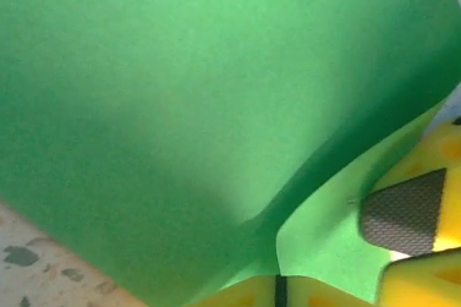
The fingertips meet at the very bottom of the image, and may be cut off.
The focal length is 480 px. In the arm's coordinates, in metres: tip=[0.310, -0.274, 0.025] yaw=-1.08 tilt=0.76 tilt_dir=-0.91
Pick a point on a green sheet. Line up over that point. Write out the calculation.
Green sheet: pixel (154, 33)
Spot straight below the gripper: (240, 271)
Offset right in the image: about -0.015 m
Offset up in the image: about 0.052 m
Image right, in the arm's axes = (cos(yaw), sin(yaw)) = (cos(-1.08), sin(-1.08)) = (0.471, -0.882)
Image up, in the arm's axes = (-sin(yaw), cos(yaw)) = (0.882, 0.471)
Move = offset right * image right + offset up * image up = -0.015 * (0.471, -0.882) + 0.052 * (0.882, 0.471) = (0.039, 0.038) m
Goal = tip + move = (0.310, -0.274) + (0.039, 0.038) = (0.349, -0.236) m
Length of the move = sqrt(0.039^2 + 0.038^2) = 0.054 m
Lined up before the move (within 0.02 m)? 0.054 >= 0.02, so no
